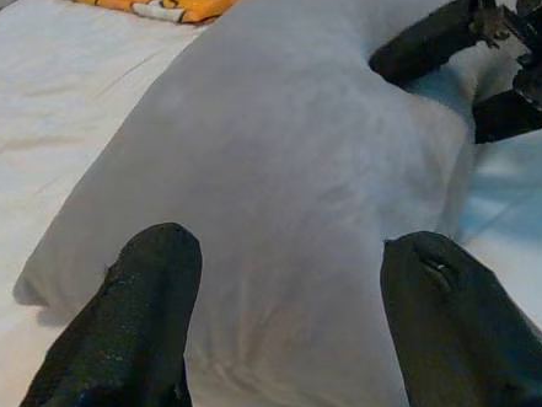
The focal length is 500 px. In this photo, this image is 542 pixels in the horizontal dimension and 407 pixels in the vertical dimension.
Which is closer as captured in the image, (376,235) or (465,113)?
(376,235)

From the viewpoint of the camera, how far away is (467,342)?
68 millimetres

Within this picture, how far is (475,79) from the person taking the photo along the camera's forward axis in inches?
11.36

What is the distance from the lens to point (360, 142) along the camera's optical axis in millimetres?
220

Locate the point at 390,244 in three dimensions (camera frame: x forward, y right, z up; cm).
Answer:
(10.5, 2.5, -0.9)

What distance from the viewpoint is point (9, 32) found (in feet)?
2.828

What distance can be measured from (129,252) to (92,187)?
202mm

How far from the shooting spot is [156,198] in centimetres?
23.6

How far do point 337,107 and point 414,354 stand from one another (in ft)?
0.528

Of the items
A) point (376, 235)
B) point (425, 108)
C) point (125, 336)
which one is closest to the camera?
point (125, 336)

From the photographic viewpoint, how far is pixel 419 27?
26.9cm

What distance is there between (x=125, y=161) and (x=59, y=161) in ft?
0.962

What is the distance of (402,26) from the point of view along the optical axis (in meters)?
0.293

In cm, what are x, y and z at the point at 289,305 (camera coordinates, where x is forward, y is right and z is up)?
(19.7, 0.7, -4.0)

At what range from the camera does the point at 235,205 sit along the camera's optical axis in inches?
8.44

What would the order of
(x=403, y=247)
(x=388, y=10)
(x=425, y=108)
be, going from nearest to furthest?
(x=403, y=247), (x=425, y=108), (x=388, y=10)

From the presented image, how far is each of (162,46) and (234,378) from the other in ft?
1.840

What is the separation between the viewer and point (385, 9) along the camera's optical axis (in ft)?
0.981

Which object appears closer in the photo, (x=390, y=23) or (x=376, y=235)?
(x=376, y=235)

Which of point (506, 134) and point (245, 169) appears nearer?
point (245, 169)

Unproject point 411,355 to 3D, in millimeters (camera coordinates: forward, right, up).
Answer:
(87, 24, -26)

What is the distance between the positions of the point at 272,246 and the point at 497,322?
138 millimetres

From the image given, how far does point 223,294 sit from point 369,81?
0.126m
